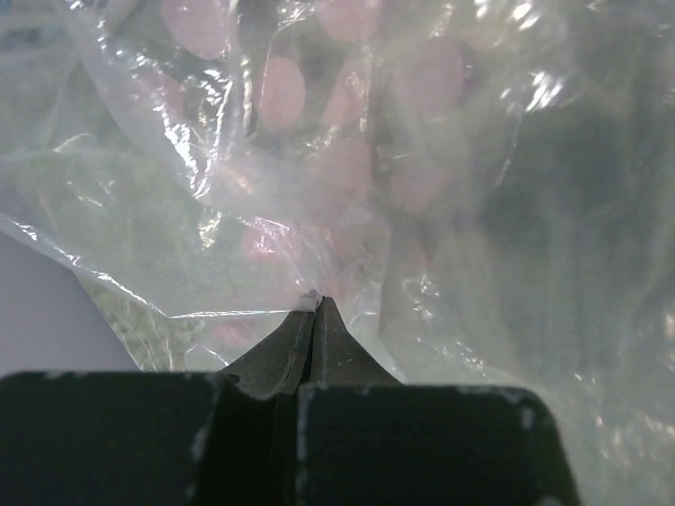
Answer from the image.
### Distance of the surface at (157, 103) from the lens?
[a] 8.7 inches [b] 62.4 inches [c] 16.8 inches [d] 32.4 inches
[a] 8.7 inches

### Distance of the surface at (541, 449) from the lens?
[a] 0.6 inches [b] 2.3 inches [c] 1.2 inches
[c] 1.2 inches

### Distance of the surface at (101, 202) from the lens?
[a] 10.9 inches [b] 19.1 inches [c] 33.2 inches
[a] 10.9 inches

### Distance of the surface at (293, 232) from the lens?
[a] 8.7 inches [b] 5.3 inches [c] 14.3 inches
[a] 8.7 inches

### Distance of the surface at (226, 37) from the lens?
[a] 7.4 inches [b] 15.0 inches
[a] 7.4 inches

### Distance of the surface at (109, 189) from the lens?
[a] 10.7 inches [b] 42.5 inches [c] 21.3 inches
[a] 10.7 inches

### How far from the surface at (226, 37) is the surface at (109, 189)?
[a] 3.1 inches [b] 17.6 inches [c] 9.9 inches [d] 5.5 inches
[d] 5.5 inches

### I'm wondering how far the surface at (101, 202) is from the surface at (417, 78).
[a] 0.9 inches [b] 9.0 inches [c] 4.1 inches [d] 1.9 inches
[b] 9.0 inches

